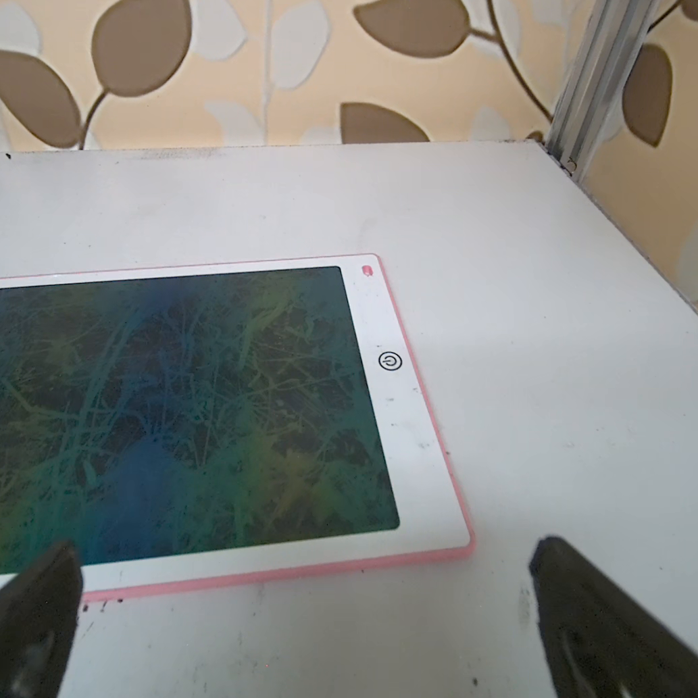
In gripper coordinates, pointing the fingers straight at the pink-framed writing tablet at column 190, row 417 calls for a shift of 5.5 centimetres to the left and 5.8 centimetres down.
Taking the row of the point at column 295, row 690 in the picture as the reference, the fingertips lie above it.
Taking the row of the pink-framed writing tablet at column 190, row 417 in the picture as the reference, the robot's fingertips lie below it.
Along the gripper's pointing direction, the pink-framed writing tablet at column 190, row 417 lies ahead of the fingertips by 11.9 centimetres.
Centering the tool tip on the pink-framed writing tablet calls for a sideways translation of 5.5 centimetres to the left.
